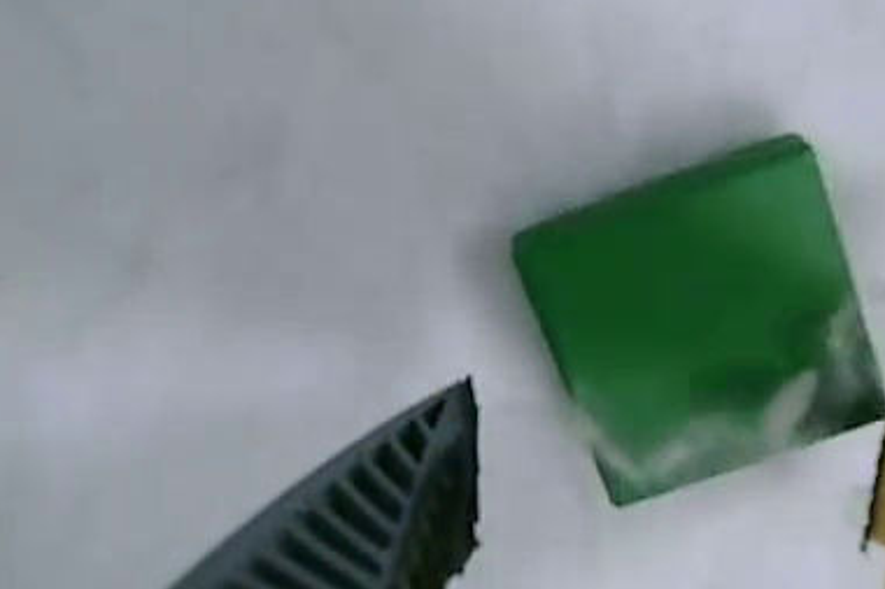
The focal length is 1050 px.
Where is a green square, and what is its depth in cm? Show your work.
Pixel: (699, 306)
Edges: (557, 369), (848, 270)
Apparent size = √((848 - 557)² + (369 - 270)²) = 307 px
Physical size ≈ 3.5 cm
Depth = focal length × physical size / apparent size = 1050 × 3.5 / 307 = 12.0 cm
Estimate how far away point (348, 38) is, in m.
0.12
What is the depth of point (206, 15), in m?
0.12
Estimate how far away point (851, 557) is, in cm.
13.8
